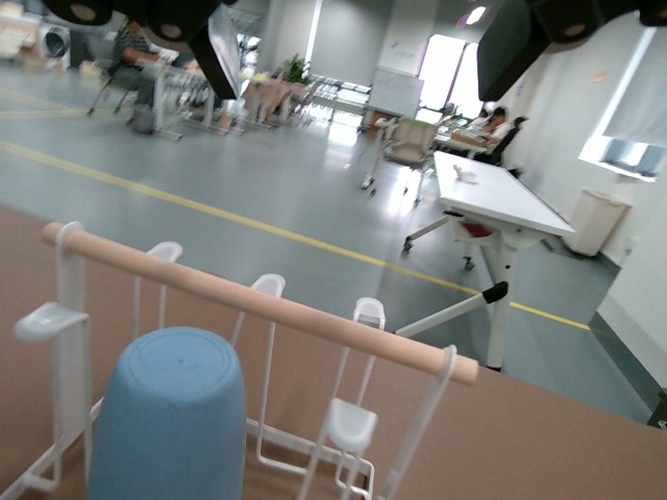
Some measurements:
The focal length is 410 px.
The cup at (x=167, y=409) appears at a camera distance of 169mm.
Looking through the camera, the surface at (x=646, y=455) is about 430mm away.
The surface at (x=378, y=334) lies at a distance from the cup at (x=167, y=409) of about 104mm.
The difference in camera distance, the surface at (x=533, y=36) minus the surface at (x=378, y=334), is -94mm.
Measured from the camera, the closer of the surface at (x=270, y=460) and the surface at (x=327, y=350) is the surface at (x=270, y=460).
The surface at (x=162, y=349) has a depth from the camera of 187mm.
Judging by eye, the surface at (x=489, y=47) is 139mm from the camera.
